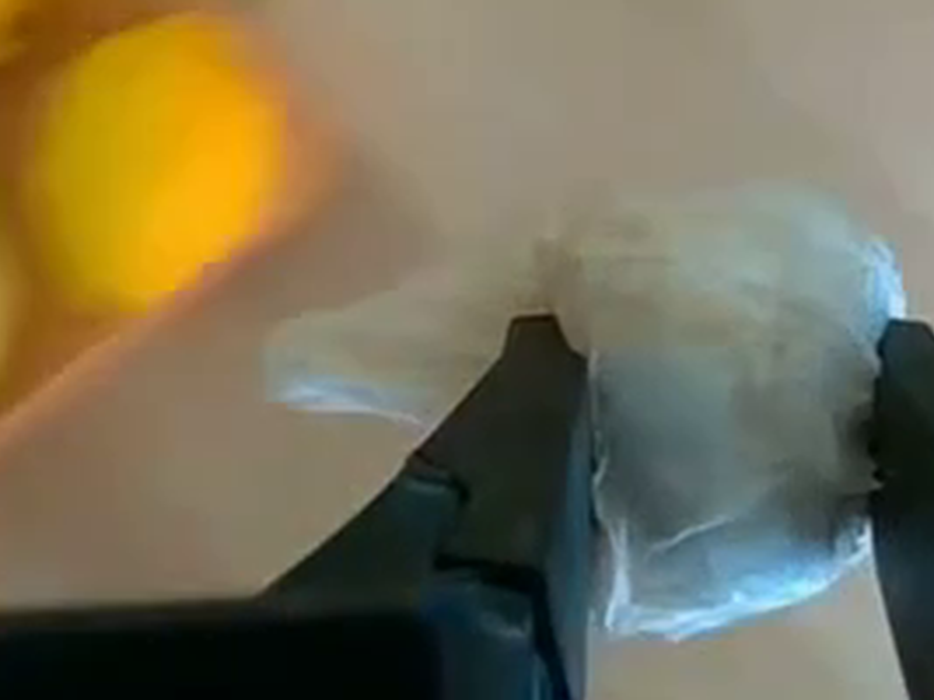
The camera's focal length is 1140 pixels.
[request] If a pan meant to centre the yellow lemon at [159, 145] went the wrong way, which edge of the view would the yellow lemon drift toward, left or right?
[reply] left
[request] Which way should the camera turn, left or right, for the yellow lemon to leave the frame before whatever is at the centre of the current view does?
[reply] right
